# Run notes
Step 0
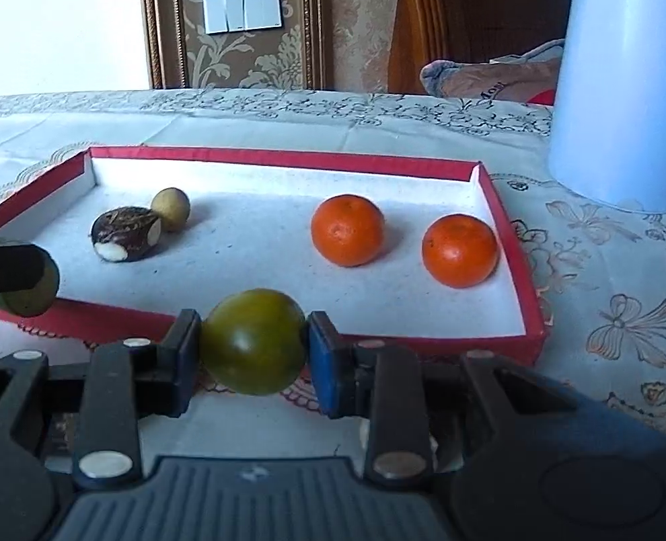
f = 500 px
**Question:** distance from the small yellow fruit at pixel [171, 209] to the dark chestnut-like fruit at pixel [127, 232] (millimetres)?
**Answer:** 41

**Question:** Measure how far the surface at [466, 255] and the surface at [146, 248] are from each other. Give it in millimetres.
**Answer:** 187

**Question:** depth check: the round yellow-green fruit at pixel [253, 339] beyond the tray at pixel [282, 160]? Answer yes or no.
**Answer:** no

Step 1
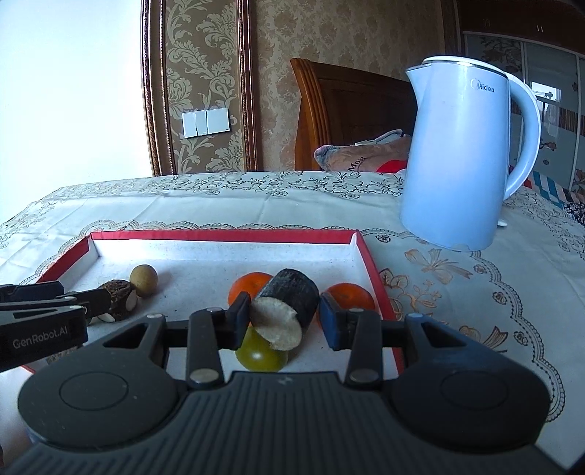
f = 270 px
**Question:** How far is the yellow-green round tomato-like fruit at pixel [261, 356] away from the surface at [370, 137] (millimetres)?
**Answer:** 1406

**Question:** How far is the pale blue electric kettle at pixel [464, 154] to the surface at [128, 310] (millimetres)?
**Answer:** 377

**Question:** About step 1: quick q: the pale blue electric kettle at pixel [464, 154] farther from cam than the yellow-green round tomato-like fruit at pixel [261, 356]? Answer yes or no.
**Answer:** yes

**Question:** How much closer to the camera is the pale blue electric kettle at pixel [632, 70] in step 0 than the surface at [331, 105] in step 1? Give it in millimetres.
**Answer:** 796

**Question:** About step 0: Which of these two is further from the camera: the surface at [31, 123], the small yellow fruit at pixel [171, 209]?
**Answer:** surface at [31, 123]

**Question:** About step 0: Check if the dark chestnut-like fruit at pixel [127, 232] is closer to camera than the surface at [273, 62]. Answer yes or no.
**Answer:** yes

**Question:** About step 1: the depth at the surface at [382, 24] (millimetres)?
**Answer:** 1289

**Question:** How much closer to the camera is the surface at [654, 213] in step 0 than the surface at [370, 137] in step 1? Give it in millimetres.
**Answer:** 978

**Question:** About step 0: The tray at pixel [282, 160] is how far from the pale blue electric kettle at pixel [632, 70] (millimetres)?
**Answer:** 290

